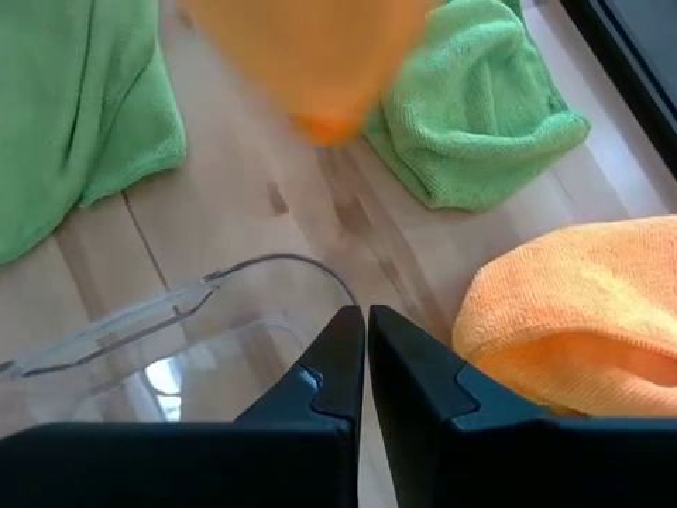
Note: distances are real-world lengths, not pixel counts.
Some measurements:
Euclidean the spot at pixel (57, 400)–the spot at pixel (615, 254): 13 inches
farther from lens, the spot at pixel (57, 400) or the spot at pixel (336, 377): the spot at pixel (57, 400)
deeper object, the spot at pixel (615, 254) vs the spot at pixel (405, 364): the spot at pixel (615, 254)
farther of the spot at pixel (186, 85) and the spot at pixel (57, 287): the spot at pixel (186, 85)
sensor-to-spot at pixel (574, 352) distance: 9 inches
